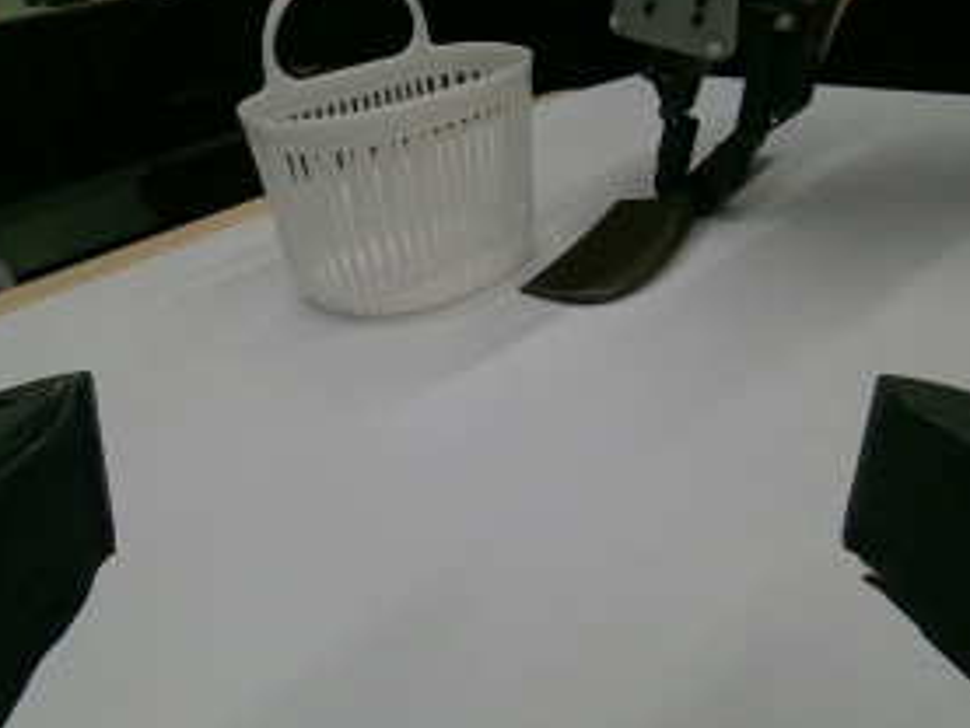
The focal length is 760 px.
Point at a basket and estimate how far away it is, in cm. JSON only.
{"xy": [397, 173], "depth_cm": 31.4}
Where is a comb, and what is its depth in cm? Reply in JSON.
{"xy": [611, 257], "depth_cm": 36.5}
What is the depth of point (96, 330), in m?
0.391
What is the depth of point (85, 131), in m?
1.560
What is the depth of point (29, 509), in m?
0.075
